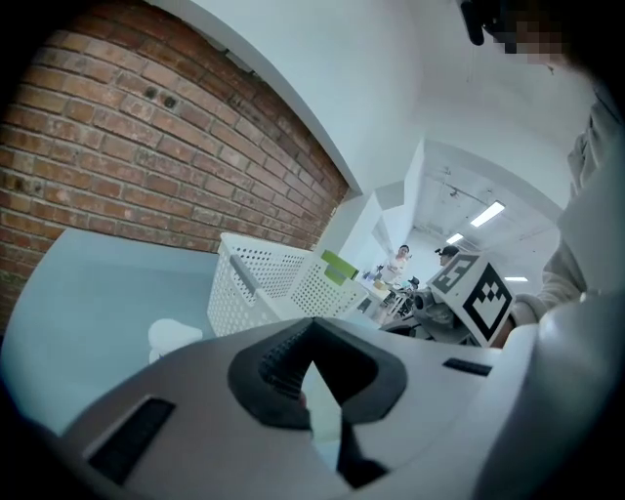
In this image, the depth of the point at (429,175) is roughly 235.7 cm.
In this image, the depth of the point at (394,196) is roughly 105.1 cm.
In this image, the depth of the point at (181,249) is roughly 45.4 cm.
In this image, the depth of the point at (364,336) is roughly 7.5 cm.
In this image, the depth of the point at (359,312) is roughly 77.6 cm.
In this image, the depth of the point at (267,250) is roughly 37.6 cm.
